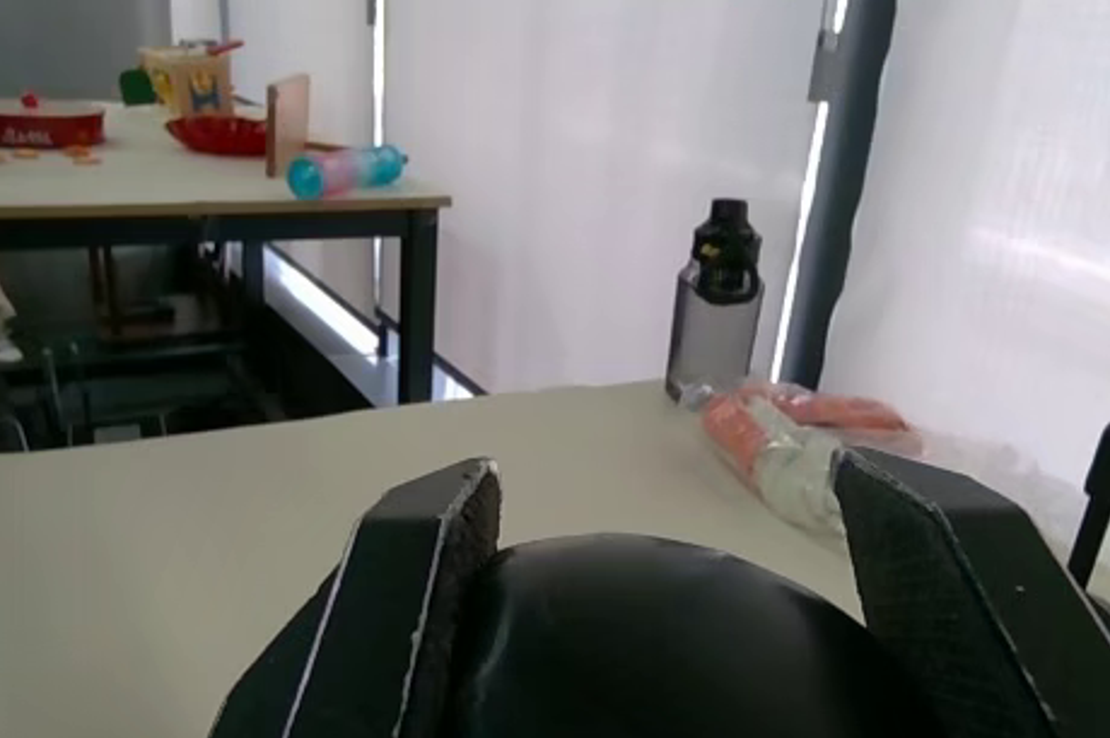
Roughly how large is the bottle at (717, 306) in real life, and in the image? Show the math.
True span ≈ 18.3 cm
Edge pixels: (709, 381), (729, 201)
Span in the image = √((729 − 709)² + (381 − 201)²) = 181 px
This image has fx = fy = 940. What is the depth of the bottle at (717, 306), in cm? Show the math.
Depth = focal length × true span / span in the image = 940 × 18.3 / 181 = 95.0 cm
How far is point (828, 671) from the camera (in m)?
0.073
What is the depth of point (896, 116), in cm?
103.5
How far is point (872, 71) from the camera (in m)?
1.044
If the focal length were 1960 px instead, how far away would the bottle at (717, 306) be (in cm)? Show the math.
Depth = focal length × true span / span in the image = 1960 × 18.3 / 181 = 198.2 cm
